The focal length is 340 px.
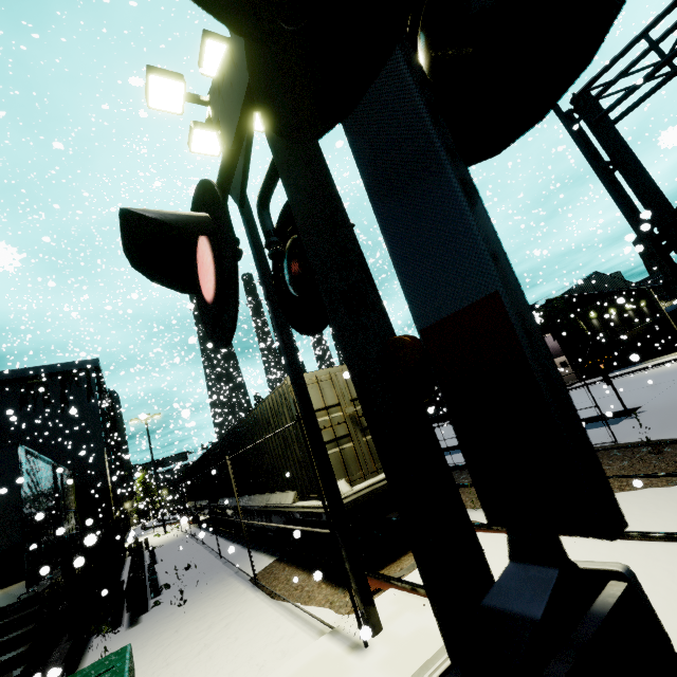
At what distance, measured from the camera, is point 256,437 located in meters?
10.1

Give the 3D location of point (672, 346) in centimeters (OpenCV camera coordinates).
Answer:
(3192, 76, 3238)

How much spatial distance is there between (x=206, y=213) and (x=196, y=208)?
0.63 ft

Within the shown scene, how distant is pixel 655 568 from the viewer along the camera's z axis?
3.85m

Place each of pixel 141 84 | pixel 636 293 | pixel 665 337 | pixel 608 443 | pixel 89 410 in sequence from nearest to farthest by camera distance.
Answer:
pixel 141 84, pixel 608 443, pixel 89 410, pixel 665 337, pixel 636 293

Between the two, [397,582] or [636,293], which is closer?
[397,582]

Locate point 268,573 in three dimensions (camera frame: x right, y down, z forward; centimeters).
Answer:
(-179, 600, 863)

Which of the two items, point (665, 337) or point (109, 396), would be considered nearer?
point (665, 337)

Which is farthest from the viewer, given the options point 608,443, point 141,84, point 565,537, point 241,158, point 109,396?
point 109,396

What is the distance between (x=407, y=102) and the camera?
0.78 metres

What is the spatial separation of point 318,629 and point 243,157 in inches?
260

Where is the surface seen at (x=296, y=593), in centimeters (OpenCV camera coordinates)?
(-86, 524, 694)

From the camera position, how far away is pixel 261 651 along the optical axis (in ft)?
17.5

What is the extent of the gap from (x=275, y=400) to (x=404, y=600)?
15.9 ft

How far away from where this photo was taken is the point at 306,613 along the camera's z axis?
19.0 ft

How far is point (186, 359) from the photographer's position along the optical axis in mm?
14672

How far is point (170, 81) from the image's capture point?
6414mm

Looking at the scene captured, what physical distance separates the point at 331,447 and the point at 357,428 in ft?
2.55

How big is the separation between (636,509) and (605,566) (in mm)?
6274

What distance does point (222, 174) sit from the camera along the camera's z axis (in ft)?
5.20

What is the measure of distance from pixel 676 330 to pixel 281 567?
32.4m

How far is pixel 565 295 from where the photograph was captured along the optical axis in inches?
1235

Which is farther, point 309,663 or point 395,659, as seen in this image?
point 309,663
